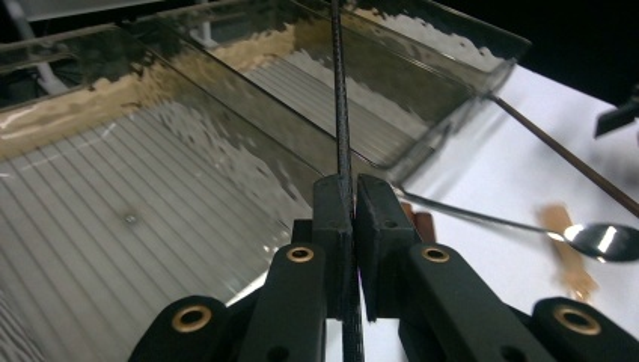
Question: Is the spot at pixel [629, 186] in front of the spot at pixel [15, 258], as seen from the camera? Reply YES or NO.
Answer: NO

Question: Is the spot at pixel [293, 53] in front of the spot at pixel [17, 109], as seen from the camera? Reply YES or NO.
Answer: NO

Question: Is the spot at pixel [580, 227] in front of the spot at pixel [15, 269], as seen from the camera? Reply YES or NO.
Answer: NO

